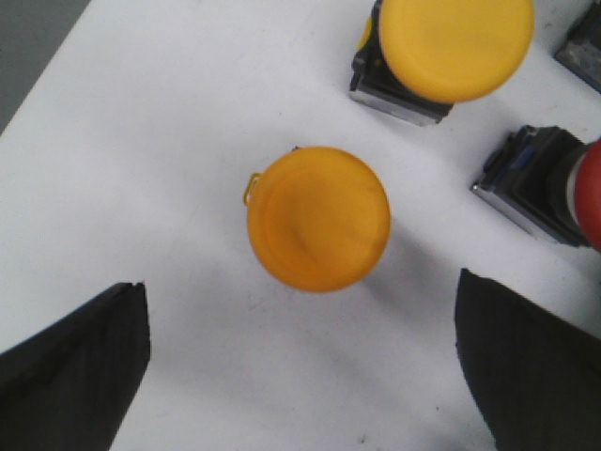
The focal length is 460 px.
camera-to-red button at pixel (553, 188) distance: 14.1 centimetres
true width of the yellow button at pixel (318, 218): 3.8 centimetres
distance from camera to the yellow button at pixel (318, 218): 11.9 centimetres
